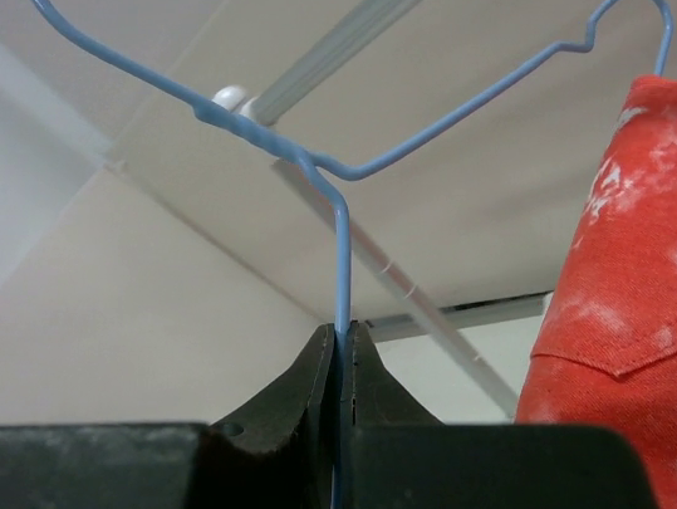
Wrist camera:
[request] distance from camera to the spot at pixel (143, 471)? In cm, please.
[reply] About 3.2 cm.
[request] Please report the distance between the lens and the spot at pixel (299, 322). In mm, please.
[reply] About 1092 mm.
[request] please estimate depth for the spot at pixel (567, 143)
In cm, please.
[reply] About 53.2 cm.
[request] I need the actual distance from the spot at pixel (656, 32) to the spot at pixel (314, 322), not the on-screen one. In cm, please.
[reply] About 84.2 cm.
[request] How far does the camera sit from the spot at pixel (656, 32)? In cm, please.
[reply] About 41.9 cm.
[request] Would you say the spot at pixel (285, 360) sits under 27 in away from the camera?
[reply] No.
